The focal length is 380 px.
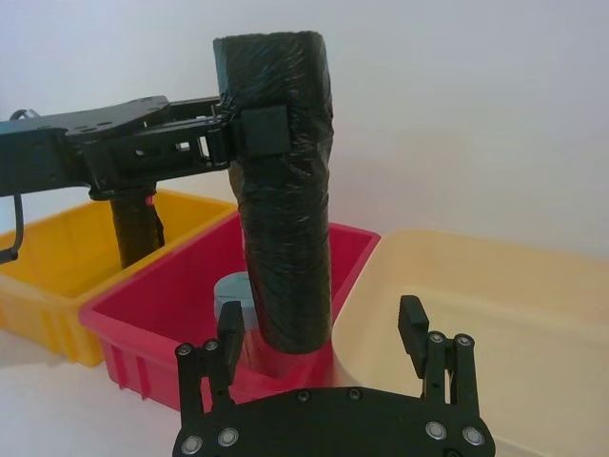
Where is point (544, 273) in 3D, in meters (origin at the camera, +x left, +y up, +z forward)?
(-0.255, -0.047, 0.390)

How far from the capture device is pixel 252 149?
151 millimetres

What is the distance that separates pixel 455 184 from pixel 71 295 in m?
0.463

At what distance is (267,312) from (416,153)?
332 millimetres

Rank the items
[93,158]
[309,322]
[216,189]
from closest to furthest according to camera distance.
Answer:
[93,158] → [309,322] → [216,189]

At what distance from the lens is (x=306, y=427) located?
10.3 centimetres

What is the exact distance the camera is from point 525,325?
0.393 metres

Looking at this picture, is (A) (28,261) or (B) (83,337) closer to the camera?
(B) (83,337)

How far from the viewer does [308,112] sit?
0.153 metres

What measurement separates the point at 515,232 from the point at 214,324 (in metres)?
0.366

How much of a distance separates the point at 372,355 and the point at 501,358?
12.4 centimetres

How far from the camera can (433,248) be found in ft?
1.402

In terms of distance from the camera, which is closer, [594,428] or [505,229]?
[594,428]

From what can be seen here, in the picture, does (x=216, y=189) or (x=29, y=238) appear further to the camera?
(x=216, y=189)

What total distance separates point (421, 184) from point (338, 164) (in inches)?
4.35

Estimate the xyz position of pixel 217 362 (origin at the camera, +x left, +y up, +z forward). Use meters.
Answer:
(0.032, -0.051, 0.142)

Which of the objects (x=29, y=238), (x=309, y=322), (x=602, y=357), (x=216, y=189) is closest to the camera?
(x=309, y=322)

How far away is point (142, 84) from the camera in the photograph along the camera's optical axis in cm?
57.8

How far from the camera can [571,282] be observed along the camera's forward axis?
382 mm

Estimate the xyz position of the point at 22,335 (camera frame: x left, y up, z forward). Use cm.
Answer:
(26.0, -9.9, 34.5)

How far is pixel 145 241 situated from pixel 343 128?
0.281 meters

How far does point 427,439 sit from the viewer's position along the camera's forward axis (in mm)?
99

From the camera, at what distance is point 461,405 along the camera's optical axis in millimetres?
124
